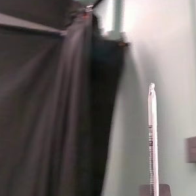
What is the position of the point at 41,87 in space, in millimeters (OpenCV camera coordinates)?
(-280, -52, 1351)

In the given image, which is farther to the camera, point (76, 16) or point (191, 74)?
point (76, 16)

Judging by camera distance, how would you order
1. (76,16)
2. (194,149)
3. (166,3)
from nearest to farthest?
1. (194,149)
2. (166,3)
3. (76,16)

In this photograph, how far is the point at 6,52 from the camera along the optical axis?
4.451 ft

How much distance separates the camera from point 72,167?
38.98 inches

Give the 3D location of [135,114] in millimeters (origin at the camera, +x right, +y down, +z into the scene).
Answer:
(192, 86, 1287)

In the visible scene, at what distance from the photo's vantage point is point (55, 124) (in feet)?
3.773

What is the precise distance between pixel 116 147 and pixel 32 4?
236.3 centimetres

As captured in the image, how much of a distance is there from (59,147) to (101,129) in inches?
12.12

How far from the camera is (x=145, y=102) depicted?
1.232 metres

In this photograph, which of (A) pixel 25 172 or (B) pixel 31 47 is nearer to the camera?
(A) pixel 25 172

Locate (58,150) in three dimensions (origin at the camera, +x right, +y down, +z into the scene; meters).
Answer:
(-0.156, 0.213, 1.082)

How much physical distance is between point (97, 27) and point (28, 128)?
58.8 cm

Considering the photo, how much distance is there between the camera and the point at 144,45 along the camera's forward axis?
4.375ft

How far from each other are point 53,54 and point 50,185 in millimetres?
681

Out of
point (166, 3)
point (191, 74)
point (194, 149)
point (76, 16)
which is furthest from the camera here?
point (76, 16)

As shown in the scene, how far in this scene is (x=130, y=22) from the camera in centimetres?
153.4

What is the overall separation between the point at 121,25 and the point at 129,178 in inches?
36.71

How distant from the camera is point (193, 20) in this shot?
1009mm

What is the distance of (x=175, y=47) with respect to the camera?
1.090m

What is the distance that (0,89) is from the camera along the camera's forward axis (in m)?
1.296

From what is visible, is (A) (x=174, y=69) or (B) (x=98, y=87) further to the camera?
(B) (x=98, y=87)

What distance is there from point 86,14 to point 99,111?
0.485 metres
